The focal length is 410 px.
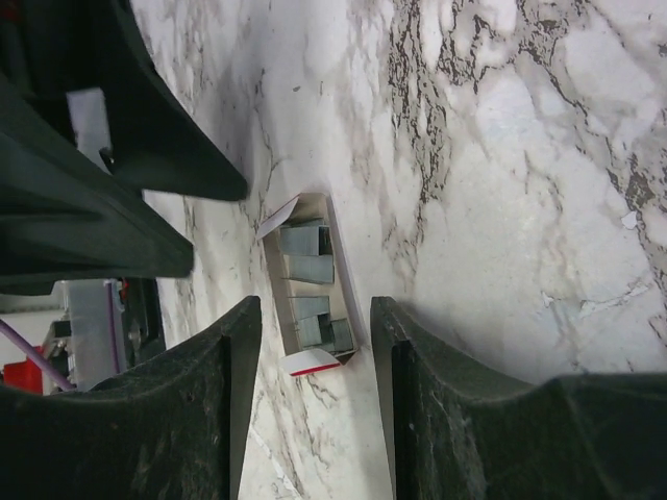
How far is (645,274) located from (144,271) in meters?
0.155

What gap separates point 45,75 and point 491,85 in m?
0.180

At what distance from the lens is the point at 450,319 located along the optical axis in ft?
0.433

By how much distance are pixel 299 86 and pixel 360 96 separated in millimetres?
44

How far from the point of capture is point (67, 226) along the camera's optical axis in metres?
0.143

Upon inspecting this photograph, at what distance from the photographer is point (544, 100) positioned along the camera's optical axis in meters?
0.109

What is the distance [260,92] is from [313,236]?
0.316 ft

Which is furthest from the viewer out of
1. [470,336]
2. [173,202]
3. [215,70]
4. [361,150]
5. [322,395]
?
[173,202]

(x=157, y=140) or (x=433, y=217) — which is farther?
(x=157, y=140)

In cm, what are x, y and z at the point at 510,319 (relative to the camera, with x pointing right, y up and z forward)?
(5.0, -1.9, 11.7)

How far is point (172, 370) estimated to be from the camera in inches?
3.20

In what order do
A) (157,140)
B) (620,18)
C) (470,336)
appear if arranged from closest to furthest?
(620,18) → (470,336) → (157,140)

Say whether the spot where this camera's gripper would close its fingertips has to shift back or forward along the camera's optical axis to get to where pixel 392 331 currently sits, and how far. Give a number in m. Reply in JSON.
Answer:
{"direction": "back", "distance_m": 0.044}

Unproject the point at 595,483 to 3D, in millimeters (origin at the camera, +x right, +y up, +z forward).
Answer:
(20, -18, 31)

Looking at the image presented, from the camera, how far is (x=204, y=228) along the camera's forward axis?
0.280 m

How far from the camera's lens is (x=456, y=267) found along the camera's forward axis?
130 millimetres

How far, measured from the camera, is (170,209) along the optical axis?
0.333 metres

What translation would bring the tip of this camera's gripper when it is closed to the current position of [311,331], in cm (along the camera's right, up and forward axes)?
(-0.4, -1.7, 3.3)

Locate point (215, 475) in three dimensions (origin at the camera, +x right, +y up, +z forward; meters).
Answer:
(-0.025, -0.046, 0.083)

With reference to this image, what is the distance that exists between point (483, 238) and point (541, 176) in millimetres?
24

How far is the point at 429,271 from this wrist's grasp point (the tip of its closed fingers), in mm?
42

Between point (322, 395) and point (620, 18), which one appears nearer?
point (620, 18)

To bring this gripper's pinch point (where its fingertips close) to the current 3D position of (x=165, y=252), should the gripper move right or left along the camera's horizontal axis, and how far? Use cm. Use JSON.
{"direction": "left", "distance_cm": 5.5}

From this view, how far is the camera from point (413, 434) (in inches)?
3.11

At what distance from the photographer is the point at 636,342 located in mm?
94

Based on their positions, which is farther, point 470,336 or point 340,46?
point 340,46
